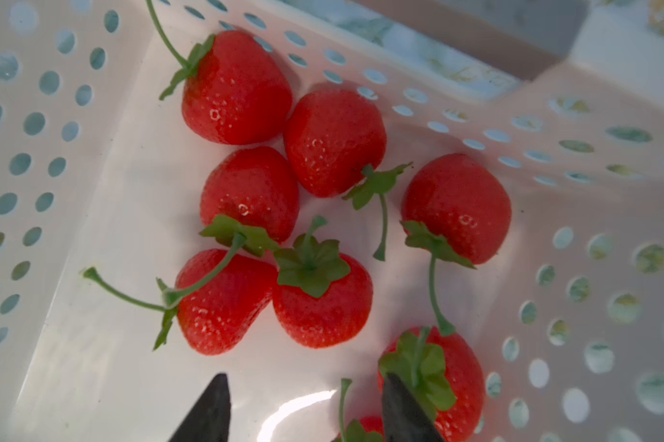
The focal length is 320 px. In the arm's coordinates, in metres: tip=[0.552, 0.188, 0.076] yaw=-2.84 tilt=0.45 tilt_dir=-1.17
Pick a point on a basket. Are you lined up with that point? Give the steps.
Basket: pixel (8, 165)
Where the gripper would land: (301, 352)
Gap right in the image ≈ -0.102 m
Gap up in the image ≈ 0.062 m
Image right, in the arm's axes = (cos(yaw), sin(yaw)) = (cos(-2.84), sin(-2.84)) = (-0.955, -0.297)
Image up, in the arm's axes = (-sin(yaw), cos(yaw)) = (0.297, -0.955)
Move = gap right × image right + gap up × image up = -0.102 × (-0.955, -0.297) + 0.062 × (0.297, -0.955) = (0.116, -0.029) m
New position = tip + move = (0.552, 0.188) + (0.116, -0.029) = (0.668, 0.159) m
Length of the move = √(0.116² + (-0.029)²) = 0.120 m
Lined up (within 0.02 m)? 0.120 ≥ 0.02, so no
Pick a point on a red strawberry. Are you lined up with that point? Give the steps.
Red strawberry: pixel (322, 294)
Where the gripper would land: (301, 352)
Gap right in the image ≈ 0.007 m
Gap up in the image ≈ 0.021 m
Image right, in the arm's axes = (cos(yaw), sin(yaw)) = (cos(-2.84), sin(-2.84)) = (-0.955, -0.297)
Image up, in the arm's axes = (-sin(yaw), cos(yaw)) = (0.297, -0.955)
Move = gap right × image right + gap up × image up = 0.007 × (-0.955, -0.297) + 0.021 × (0.297, -0.955) = (0.000, -0.022) m
New position = tip + move = (0.552, 0.188) + (0.000, -0.022) = (0.552, 0.166) m
Length of the move = √(0.000² + (-0.022)²) = 0.022 m
Lined up (within 0.02 m)? 0.022 ≥ 0.02, so no
